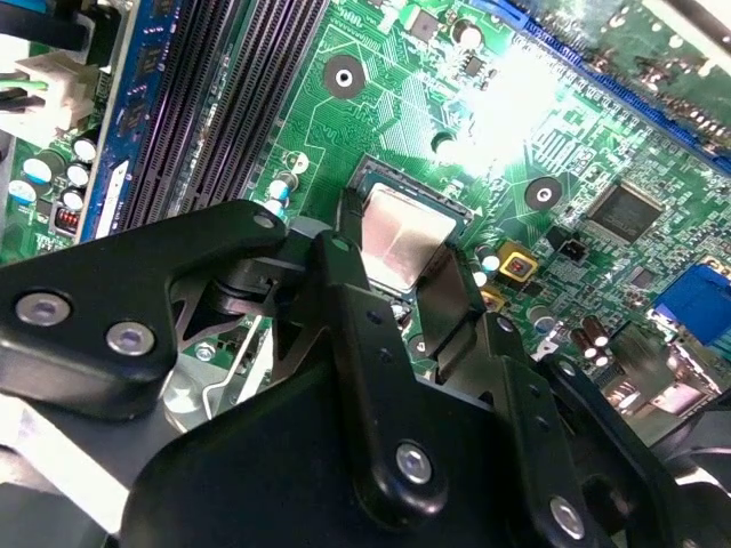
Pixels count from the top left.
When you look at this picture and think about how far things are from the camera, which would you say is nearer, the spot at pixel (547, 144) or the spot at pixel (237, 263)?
The spot at pixel (237, 263).
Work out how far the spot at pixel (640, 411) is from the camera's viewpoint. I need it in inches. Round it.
Roughly 7 inches.
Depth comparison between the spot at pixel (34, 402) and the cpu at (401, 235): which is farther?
The cpu at (401, 235).
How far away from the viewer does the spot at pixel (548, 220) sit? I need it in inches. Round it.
Roughly 6 inches.
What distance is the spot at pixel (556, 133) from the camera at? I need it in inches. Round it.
Roughly 5 inches.
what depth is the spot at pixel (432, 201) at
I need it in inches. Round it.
Roughly 6 inches.
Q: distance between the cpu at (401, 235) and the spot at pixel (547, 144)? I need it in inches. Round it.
Roughly 2 inches.
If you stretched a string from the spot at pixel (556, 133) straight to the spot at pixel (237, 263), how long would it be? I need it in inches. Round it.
Roughly 4 inches.
